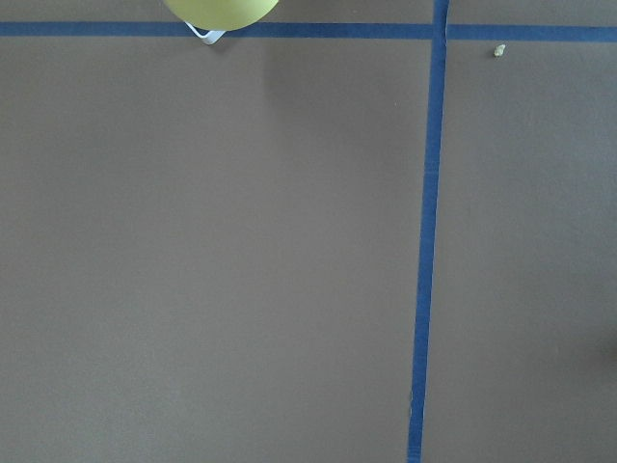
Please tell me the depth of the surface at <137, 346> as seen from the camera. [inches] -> approx. 13.1 in
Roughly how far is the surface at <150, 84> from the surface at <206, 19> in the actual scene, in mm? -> approx. 109 mm
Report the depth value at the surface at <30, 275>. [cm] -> approx. 33.3 cm
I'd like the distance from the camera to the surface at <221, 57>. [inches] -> approx. 12.1 in
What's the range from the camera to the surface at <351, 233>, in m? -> approx. 0.313 m
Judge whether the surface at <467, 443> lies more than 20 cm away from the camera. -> yes
